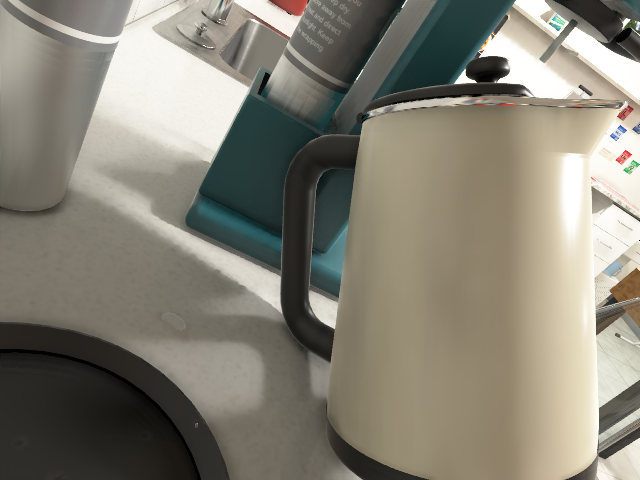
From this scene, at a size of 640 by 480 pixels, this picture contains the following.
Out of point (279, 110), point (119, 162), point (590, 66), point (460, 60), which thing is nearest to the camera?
point (460, 60)

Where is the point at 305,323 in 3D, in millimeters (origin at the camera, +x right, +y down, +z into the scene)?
(-11, 62, 347)

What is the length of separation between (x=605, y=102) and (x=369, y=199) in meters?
0.121

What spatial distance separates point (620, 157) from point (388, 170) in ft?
14.785

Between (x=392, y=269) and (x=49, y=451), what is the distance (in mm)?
171

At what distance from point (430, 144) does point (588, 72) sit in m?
4.071

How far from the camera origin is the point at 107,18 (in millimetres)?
252

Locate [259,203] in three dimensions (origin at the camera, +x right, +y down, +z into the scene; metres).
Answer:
(-0.051, -0.031, 0.394)

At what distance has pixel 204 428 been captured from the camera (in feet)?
0.777

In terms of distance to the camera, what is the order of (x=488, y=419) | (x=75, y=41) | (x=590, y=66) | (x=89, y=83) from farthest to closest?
(x=590, y=66)
(x=89, y=83)
(x=75, y=41)
(x=488, y=419)

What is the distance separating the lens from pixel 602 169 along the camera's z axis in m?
4.004

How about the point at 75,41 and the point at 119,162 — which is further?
the point at 119,162

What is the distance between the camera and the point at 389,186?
23.9cm

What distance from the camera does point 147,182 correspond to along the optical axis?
0.407 metres

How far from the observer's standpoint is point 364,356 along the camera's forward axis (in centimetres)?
24.6

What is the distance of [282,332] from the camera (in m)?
0.356

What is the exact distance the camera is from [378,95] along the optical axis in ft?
1.128

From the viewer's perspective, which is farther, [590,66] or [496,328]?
[590,66]

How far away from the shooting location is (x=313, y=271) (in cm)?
40.9

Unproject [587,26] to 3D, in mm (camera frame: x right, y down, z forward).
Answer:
(198, -158, 349)

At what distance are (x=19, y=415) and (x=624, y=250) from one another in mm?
4411

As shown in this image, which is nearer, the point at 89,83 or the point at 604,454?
the point at 89,83

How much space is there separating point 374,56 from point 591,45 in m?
3.842
